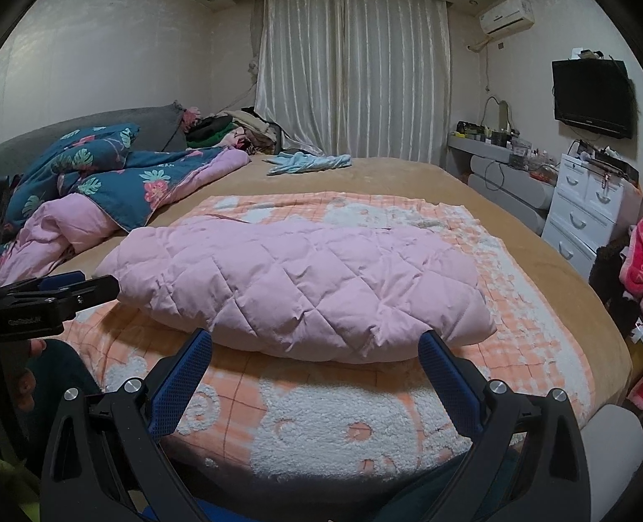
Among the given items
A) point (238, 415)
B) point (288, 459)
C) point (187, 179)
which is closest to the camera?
point (288, 459)

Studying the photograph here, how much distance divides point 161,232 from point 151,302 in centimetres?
17.5

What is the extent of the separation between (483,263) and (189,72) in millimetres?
3213

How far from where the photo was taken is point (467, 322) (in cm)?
23.8

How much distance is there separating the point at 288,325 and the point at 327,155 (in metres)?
2.808

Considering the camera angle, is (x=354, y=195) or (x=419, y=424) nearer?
(x=419, y=424)

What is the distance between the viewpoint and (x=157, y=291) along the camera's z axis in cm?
28.2

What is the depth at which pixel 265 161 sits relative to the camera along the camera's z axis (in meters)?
1.674

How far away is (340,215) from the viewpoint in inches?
29.64

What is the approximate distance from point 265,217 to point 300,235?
15.57 inches

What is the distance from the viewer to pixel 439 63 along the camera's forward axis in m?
2.042

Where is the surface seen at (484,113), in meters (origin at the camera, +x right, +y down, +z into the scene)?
(1.983, -1.781, 2.236)

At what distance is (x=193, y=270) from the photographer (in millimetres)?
298

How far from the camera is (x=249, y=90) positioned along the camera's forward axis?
8.148 feet

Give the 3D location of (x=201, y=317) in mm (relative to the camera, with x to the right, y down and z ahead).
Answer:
(-143, 68, 277)

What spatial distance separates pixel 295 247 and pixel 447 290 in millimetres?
208

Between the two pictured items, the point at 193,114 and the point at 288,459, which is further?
the point at 193,114

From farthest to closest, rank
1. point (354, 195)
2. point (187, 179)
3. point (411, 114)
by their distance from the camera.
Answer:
point (411, 114)
point (187, 179)
point (354, 195)

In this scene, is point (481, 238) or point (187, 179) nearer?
point (481, 238)

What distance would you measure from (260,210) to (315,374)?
61.8 centimetres

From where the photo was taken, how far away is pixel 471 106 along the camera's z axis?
7.545 feet

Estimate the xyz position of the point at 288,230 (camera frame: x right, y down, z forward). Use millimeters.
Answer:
(-57, -54, 444)

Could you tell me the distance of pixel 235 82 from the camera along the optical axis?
244.6 cm
